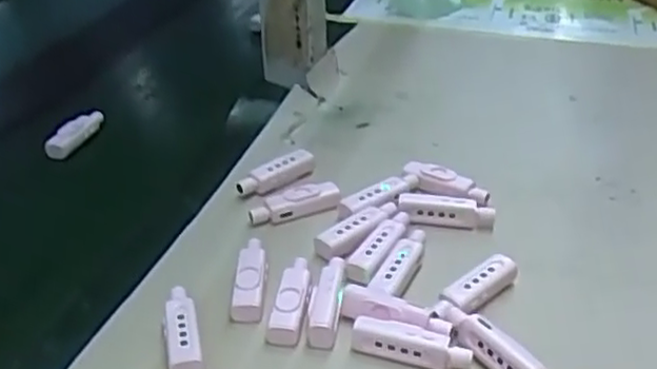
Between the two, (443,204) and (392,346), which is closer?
(392,346)

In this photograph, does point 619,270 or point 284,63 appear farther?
point 284,63

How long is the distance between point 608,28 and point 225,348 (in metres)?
0.514

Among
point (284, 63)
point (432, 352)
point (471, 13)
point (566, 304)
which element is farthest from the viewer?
point (471, 13)

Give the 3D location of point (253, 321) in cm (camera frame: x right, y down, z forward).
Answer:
(-3.8, 6.9, 38.0)

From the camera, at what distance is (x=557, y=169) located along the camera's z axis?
0.493 m

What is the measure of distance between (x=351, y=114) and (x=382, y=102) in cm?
3.2

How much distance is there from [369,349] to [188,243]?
13.9cm

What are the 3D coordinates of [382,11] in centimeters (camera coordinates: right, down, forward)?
(5.5, -17.6, 76.6)

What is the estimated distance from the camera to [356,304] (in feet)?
1.229

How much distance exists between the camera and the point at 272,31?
567mm

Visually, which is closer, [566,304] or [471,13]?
[566,304]

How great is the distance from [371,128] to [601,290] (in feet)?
0.709

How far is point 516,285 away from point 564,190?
95mm

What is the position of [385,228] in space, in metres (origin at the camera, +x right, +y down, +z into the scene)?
(0.032, 0.025, 0.425)

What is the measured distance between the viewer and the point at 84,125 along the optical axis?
0.564 metres

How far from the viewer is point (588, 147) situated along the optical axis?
0.514 m

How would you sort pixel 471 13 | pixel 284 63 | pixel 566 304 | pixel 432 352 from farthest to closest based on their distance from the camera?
pixel 471 13 > pixel 284 63 > pixel 566 304 > pixel 432 352

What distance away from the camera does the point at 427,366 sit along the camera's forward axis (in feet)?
1.145

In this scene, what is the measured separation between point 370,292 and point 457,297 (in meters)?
0.044

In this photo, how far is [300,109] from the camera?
1.854 feet

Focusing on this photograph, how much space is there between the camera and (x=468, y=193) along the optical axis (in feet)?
1.513

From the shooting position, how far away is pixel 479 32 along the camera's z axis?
0.718m
